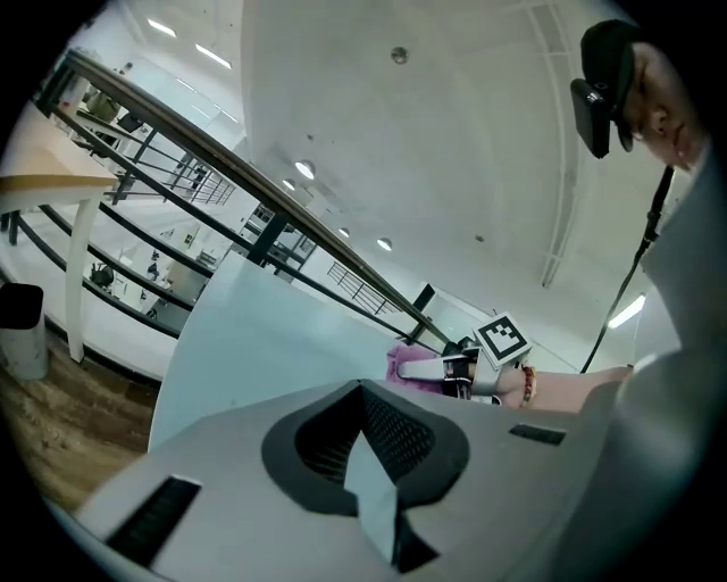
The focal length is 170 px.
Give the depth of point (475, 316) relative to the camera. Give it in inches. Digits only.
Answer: 167.4
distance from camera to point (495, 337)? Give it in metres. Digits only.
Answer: 0.194
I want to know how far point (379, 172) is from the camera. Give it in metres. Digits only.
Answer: 3.171
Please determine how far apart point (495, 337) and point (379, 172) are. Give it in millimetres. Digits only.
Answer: 3900
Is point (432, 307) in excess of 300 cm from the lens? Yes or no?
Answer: yes
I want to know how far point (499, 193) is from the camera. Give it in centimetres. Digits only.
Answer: 207.0
